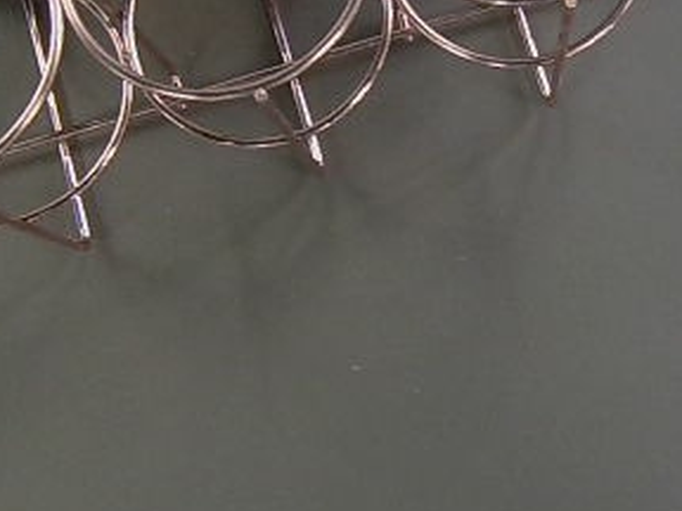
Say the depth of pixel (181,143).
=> about 419 mm
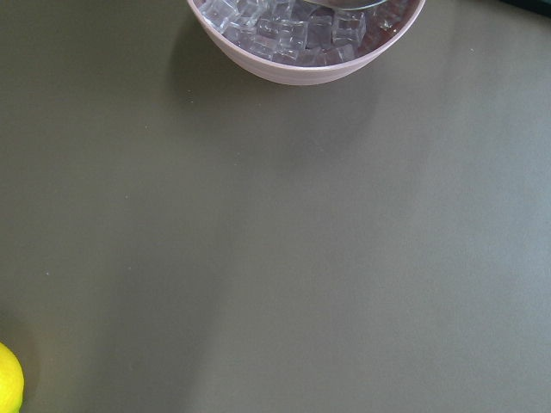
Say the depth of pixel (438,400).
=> about 355 mm
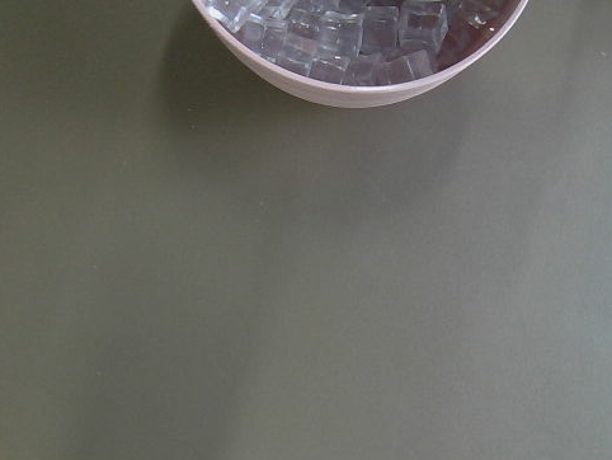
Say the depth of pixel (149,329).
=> about 364 mm
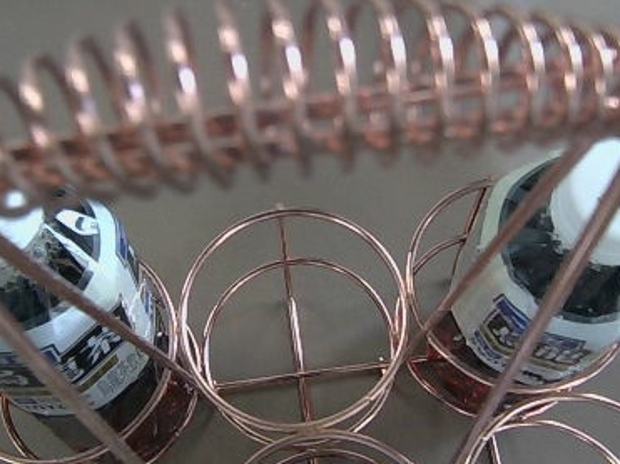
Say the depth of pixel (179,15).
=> about 486 mm
